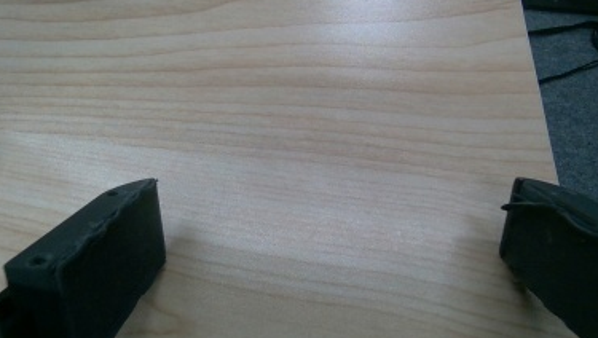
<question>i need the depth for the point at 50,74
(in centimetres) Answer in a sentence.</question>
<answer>From the viewpoint of this photo, the point at 50,74 is 12.7 cm away.</answer>
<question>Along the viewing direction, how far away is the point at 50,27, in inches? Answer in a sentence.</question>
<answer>In this image, the depth of the point at 50,27 is roughly 5.4 in.</answer>
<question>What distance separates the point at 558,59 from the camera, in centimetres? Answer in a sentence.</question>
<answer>From the lens, the point at 558,59 is about 110.7 cm away.</answer>
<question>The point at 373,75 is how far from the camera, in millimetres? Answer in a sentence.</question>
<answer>From the viewpoint of this photo, the point at 373,75 is 124 mm away.</answer>
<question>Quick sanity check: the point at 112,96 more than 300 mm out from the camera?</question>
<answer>nope</answer>
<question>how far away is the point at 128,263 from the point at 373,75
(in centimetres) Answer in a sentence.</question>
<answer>From the point at 373,75 to the point at 128,263 it is 9.8 cm.</answer>
